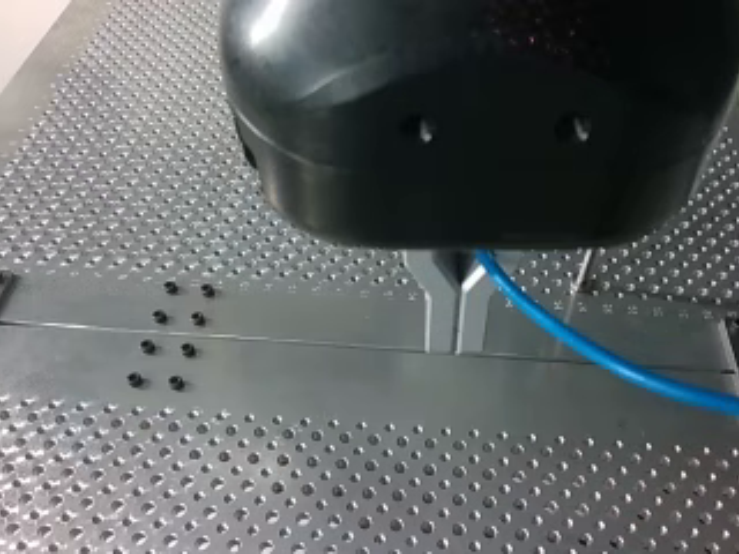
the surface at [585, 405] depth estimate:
19.7 inches.
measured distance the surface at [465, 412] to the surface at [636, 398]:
5.0 inches.
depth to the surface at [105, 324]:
22.1 inches.
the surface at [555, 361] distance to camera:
20.8 inches.
